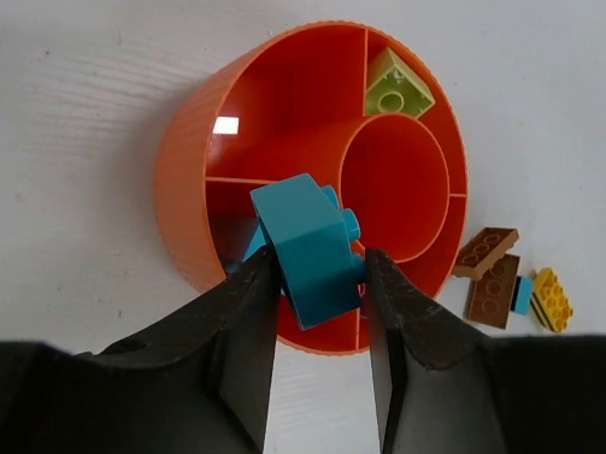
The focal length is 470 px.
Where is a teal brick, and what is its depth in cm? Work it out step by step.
Pixel: (309, 248)
Endpoints: (291, 178), (342, 313)
Apparent size = sqrt((342 - 291)^2 + (313 - 178)^2) = 144 px
Physical size: about 4.4 cm
Distance from the camera = focal length * physical size / apparent size = 470 * 4.4 / 144 = 14.4 cm
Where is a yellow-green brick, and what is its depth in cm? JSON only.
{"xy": [396, 90], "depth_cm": 22.6}
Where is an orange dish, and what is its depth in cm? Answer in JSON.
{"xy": [186, 167], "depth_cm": 18.7}
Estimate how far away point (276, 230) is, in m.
0.134
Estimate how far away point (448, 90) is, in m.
0.385
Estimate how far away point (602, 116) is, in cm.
54.8
